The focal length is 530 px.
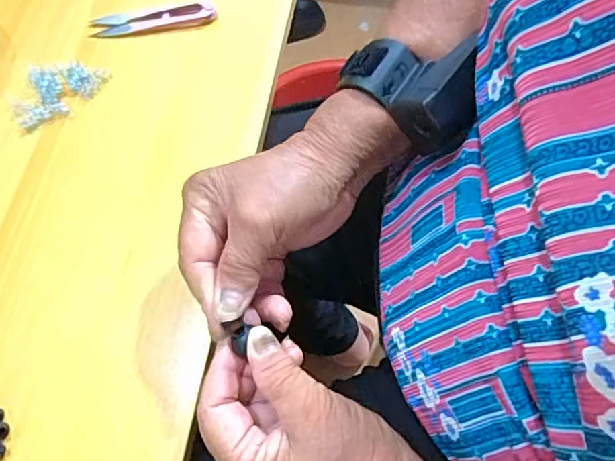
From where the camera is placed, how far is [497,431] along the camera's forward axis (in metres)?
0.233

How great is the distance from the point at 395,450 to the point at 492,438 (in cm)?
4.6

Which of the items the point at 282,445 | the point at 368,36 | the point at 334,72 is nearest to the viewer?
the point at 282,445

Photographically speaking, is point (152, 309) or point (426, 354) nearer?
point (426, 354)

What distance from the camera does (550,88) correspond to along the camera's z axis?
18.7cm

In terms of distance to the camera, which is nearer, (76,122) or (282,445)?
(282,445)

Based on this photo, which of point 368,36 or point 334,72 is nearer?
point 334,72

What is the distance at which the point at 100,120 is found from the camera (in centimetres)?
41.8

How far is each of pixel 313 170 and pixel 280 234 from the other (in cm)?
3.9

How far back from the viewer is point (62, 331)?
1.125ft

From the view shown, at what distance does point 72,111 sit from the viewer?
0.417 m

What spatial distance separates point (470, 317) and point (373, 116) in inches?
4.86

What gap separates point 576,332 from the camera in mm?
167

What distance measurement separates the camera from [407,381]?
28.4cm

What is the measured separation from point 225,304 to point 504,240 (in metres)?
0.143

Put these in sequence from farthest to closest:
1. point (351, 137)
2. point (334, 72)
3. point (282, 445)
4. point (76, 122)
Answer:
1. point (334, 72)
2. point (76, 122)
3. point (351, 137)
4. point (282, 445)

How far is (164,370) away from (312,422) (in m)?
0.115

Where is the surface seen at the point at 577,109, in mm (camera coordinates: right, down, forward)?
(91, -41, 179)

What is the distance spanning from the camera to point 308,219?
29.3 cm

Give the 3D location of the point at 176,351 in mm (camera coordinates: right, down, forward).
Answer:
(-80, 75, 326)

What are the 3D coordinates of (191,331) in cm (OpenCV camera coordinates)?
(-7.1, 6.3, 32.9)

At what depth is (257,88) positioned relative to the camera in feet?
1.384

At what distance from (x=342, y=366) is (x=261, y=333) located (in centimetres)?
51.6
